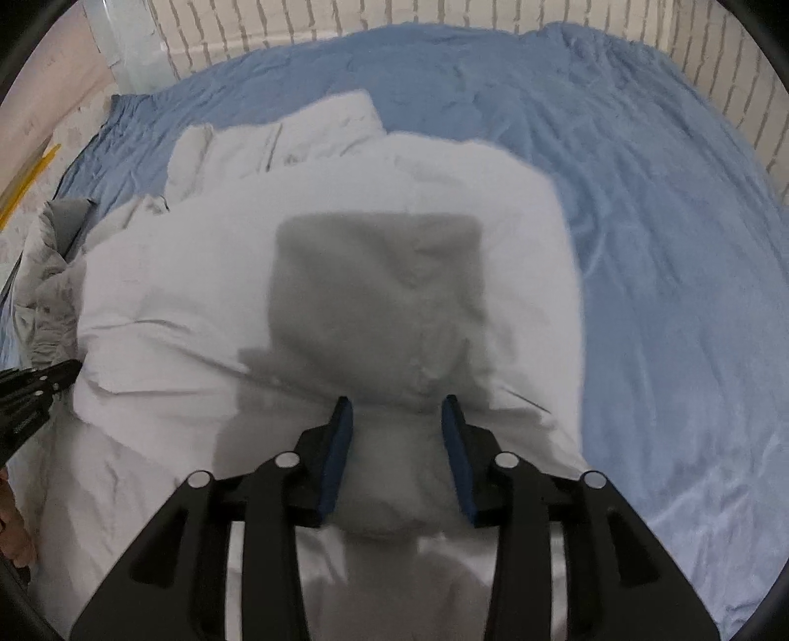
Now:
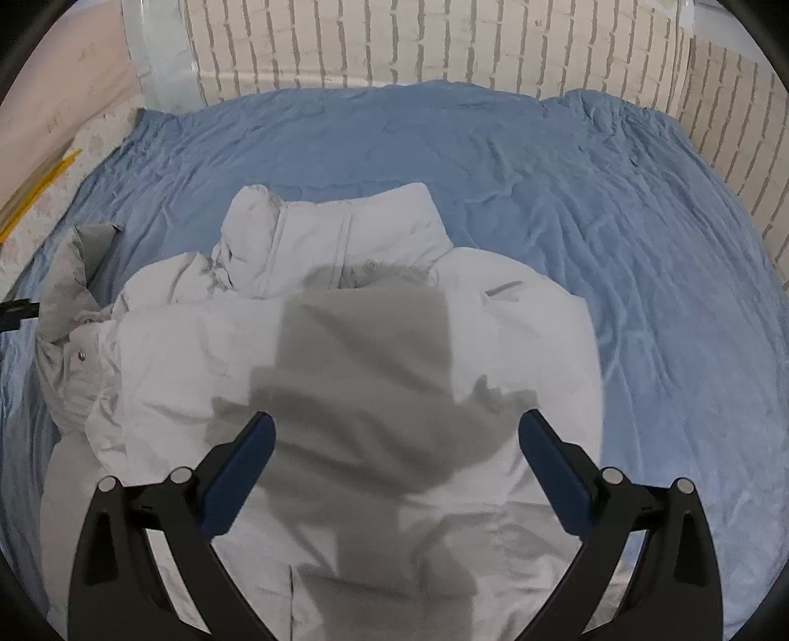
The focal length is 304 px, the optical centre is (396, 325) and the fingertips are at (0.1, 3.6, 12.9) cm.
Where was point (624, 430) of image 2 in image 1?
[620, 332]
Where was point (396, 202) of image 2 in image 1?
[330, 106]
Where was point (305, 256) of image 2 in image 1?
[231, 168]
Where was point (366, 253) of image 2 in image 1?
[290, 150]
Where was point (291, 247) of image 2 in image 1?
[218, 163]
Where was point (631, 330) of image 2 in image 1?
[619, 221]
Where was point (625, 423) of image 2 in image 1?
[621, 324]
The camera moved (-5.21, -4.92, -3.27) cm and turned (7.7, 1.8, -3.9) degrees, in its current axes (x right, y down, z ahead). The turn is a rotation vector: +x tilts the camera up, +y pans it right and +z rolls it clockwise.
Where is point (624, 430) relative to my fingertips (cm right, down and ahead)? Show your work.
Match in image 1: (620, 332)
Lens distortion: too large to triangulate
Estimated depth ≈ 18.1 cm
Right of the camera ≈ 18.2 cm
Down from the camera ≈ 8.4 cm
From the fingertips = (right, down, depth) - fingertips = (18.2, 8.4, 18.1) - (0.1, 3.6, 12.9) = (18.1, 4.8, 5.2) cm
Between the fingers? no
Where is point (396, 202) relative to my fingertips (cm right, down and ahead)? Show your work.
Match in image 1: (330, 106)
Lens distortion: too large to triangulate
Estimated depth ≈ 25.6 cm
Right of the camera ≈ 0.0 cm
Down from the camera ≈ -11.0 cm
From the fingertips = (right, down, depth) - fingertips = (0.0, -11.0, 25.6) - (0.1, 3.6, 12.9) = (-0.1, -14.6, 12.7) cm
Between the fingers? no
